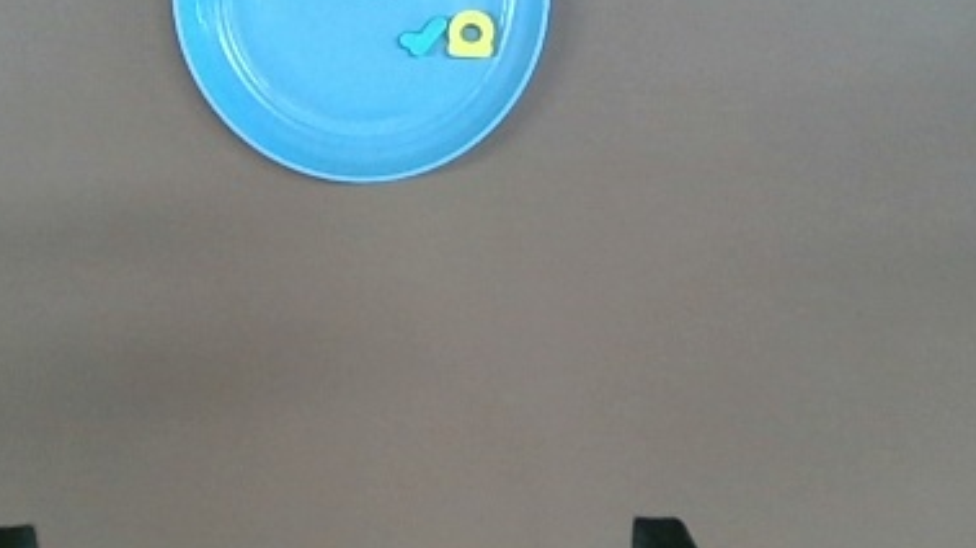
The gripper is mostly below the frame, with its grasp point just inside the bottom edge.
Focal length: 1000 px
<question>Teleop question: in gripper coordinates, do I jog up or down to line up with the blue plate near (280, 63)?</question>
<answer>up</answer>
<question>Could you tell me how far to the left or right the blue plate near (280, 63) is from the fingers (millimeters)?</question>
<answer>left by 59 millimeters</answer>
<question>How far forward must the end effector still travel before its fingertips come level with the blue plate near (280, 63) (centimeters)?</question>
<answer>approx. 39.5 centimeters</answer>
